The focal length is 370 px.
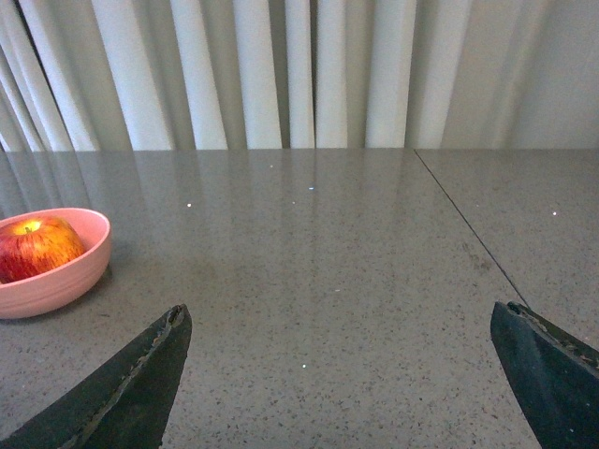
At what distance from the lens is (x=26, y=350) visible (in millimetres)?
295

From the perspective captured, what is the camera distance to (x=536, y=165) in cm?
62.2

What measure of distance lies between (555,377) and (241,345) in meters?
0.248

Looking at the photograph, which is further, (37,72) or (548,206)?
(37,72)

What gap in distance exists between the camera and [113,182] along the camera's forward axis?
597 mm

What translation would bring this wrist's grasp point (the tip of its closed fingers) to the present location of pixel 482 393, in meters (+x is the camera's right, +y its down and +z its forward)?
(0.118, 0.091, 0.155)

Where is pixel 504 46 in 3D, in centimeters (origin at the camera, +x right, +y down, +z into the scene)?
(36.5, -32.6, 65.7)

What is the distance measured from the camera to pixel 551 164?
2.052ft

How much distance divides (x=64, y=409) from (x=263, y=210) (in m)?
0.438

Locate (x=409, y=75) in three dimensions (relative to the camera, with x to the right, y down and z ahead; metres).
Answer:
(0.196, -0.276, 0.664)

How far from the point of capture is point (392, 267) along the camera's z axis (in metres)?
0.383

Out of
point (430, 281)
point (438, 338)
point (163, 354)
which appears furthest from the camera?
point (430, 281)

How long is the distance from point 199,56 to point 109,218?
33.6cm

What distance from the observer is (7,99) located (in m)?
0.698

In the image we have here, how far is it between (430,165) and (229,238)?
378 millimetres

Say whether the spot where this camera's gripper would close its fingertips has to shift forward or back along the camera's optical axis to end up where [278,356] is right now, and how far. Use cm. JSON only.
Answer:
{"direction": "forward", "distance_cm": 18.6}

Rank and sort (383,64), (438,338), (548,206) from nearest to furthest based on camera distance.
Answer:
(438,338) → (548,206) → (383,64)

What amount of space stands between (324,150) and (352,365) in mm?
498

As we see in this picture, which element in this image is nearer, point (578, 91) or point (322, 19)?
point (322, 19)

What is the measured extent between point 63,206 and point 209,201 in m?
0.210

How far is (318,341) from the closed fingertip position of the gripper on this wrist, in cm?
20.9

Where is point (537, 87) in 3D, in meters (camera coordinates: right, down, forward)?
(0.446, -0.266, 0.692)

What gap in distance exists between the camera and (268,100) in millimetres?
688

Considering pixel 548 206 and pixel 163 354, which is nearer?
pixel 163 354

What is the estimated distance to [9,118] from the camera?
725mm

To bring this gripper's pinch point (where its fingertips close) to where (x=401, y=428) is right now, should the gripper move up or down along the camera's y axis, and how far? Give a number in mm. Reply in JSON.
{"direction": "down", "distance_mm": 105}

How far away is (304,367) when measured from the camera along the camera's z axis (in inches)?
10.91
